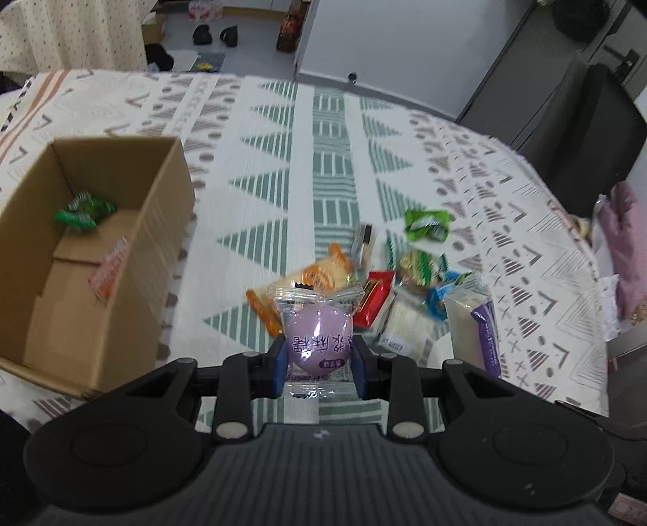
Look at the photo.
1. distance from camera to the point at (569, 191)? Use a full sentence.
The point at (569, 191) is at a depth of 0.526m.
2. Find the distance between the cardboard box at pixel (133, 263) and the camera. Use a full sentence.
The estimated depth of the cardboard box at pixel (133, 263) from the camera is 0.155m.
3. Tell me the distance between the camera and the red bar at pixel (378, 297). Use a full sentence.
In this image, the depth of the red bar at pixel (378, 297) is roughly 0.277m.
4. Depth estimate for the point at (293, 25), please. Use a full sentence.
Looking through the camera, the point at (293, 25) is about 1.296m away.
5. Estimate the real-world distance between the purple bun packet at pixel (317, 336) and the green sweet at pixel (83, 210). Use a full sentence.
Measured point to point, the purple bun packet at pixel (317, 336) and the green sweet at pixel (83, 210) are 0.257m apart.
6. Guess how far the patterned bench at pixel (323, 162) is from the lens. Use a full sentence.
The camera sees the patterned bench at pixel (323, 162) at a depth of 0.381m.
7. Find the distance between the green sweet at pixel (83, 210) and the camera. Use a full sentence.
Measured from the camera, the green sweet at pixel (83, 210) is 0.220m away.
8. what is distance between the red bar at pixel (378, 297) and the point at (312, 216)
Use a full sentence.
In the real scene, the red bar at pixel (378, 297) and the point at (312, 216) are separated by 0.120m, point to point.
